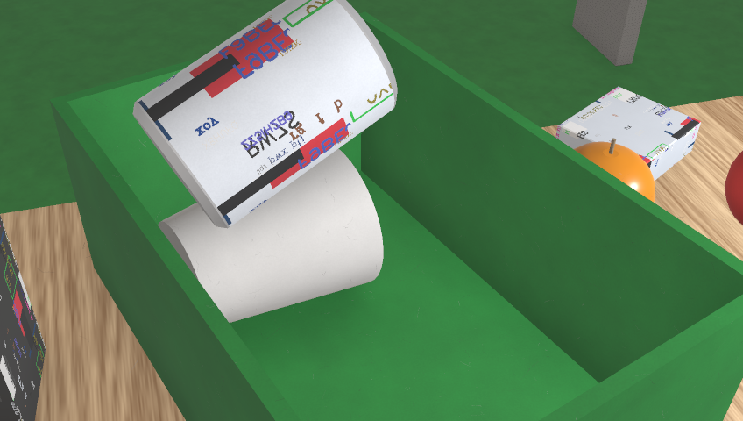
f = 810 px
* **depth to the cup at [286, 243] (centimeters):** 41.8
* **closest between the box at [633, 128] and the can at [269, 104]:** can
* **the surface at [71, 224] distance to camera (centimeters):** 53.5
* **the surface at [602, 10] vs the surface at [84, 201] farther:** surface at [602, 10]
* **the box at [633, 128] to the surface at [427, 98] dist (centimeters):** 19.0
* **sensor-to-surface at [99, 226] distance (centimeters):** 43.3
